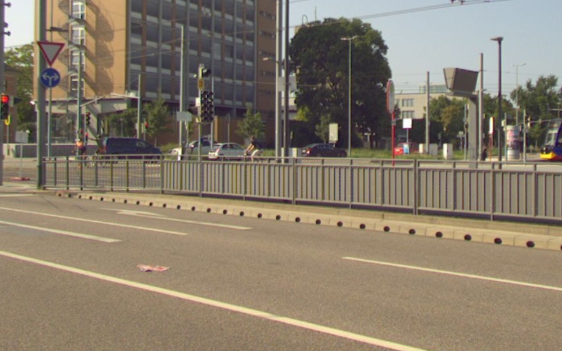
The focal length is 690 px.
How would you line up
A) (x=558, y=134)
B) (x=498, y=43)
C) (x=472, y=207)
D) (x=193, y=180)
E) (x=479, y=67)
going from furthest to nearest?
(x=558, y=134) → (x=479, y=67) → (x=498, y=43) → (x=193, y=180) → (x=472, y=207)

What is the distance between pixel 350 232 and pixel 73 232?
15.2 ft

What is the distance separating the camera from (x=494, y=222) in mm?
11170

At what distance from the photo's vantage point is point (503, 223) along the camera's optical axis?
36.6ft

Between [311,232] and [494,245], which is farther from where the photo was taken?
[311,232]

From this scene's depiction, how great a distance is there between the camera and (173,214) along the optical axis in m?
14.7

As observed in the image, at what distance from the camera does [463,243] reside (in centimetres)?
1061

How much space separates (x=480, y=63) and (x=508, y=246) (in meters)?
36.6

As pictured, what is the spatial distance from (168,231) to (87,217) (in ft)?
9.26

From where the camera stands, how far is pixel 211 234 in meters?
11.0

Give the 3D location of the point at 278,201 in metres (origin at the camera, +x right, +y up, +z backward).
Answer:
(-0.05, -0.51, -14.26)

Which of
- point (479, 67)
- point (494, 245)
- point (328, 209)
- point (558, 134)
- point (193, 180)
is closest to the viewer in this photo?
point (494, 245)

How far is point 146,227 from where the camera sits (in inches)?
472

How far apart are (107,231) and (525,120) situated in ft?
123

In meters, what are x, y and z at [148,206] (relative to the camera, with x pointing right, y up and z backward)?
(-3.09, -0.69, -16.19)

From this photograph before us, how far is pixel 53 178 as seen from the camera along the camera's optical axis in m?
20.3

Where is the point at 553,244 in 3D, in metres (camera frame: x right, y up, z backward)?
(3.93, -0.97, -9.95)

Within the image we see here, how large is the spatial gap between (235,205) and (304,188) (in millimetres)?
1891

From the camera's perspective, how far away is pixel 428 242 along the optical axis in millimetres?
10720

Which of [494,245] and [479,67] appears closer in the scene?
[494,245]

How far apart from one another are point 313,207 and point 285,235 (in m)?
2.61

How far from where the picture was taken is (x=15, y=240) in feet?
32.6

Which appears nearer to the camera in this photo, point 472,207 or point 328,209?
point 472,207
